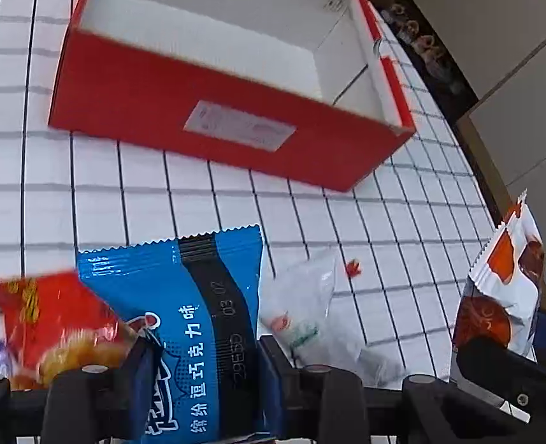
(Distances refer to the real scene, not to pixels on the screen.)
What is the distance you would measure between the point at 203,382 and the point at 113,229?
0.220 meters

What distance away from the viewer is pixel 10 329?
0.241 metres

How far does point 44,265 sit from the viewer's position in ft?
0.947

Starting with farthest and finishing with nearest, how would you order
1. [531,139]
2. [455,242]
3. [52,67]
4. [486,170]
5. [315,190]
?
1. [486,170]
2. [531,139]
3. [455,242]
4. [315,190]
5. [52,67]

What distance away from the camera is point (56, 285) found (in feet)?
0.770

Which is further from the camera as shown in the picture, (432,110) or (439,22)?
(439,22)

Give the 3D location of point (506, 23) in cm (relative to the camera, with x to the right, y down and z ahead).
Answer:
(111.6, -91.3, 190.0)

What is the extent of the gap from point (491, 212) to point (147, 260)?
6.971ft

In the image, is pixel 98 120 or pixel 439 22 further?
pixel 439 22

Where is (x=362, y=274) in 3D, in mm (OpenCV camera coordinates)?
(82, 47, 424)

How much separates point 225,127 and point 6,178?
16.6 cm

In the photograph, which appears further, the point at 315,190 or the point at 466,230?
the point at 466,230

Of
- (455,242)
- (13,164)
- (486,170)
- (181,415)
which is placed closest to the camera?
(181,415)

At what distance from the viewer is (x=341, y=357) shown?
0.327 m

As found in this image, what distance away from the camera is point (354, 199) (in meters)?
0.463

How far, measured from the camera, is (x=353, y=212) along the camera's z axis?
0.454 metres

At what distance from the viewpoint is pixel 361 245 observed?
0.440 metres

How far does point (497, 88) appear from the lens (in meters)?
2.003

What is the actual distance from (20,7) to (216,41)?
8.08 inches

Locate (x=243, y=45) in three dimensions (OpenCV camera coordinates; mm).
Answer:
(-29, -191, 493)

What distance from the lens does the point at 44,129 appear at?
1.094ft

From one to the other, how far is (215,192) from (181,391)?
26.7 centimetres

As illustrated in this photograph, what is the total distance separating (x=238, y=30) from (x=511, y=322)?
0.436 metres
